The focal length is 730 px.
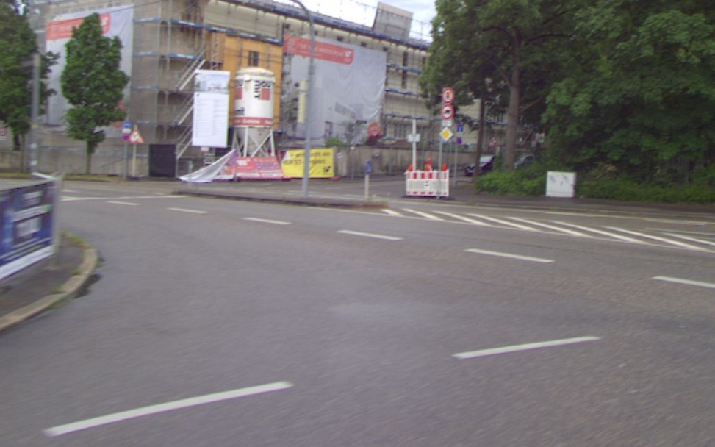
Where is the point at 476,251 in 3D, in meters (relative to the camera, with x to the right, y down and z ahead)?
(1.76, 0.39, 11.03)

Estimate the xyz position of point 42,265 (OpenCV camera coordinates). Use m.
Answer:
(-3.85, 0.48, 8.77)

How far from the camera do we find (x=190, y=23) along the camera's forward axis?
44.7 meters

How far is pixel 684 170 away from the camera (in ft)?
98.7

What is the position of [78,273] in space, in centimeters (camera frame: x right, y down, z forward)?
(-326, 56, 838)

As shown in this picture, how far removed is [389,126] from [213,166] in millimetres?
25962

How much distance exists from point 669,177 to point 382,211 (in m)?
16.2

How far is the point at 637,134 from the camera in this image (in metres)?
29.0

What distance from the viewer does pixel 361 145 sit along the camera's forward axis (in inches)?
1933

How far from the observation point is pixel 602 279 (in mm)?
9074

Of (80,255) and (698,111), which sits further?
(698,111)

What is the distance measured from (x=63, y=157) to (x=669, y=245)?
4462 centimetres

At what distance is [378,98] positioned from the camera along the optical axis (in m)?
59.7

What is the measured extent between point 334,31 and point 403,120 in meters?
11.8

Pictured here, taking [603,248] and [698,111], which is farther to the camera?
[698,111]

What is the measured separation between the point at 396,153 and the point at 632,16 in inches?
880

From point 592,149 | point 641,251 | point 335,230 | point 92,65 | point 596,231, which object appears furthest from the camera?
point 92,65

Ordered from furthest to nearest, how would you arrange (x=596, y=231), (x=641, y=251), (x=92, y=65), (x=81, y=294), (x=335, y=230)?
(x=92, y=65)
(x=596, y=231)
(x=335, y=230)
(x=641, y=251)
(x=81, y=294)

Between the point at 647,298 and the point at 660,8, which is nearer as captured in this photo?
the point at 647,298

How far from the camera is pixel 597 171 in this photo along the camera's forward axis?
3058 cm

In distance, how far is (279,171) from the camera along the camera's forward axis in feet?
141

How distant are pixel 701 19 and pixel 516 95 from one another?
9.39 metres

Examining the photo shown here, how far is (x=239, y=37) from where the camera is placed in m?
46.3
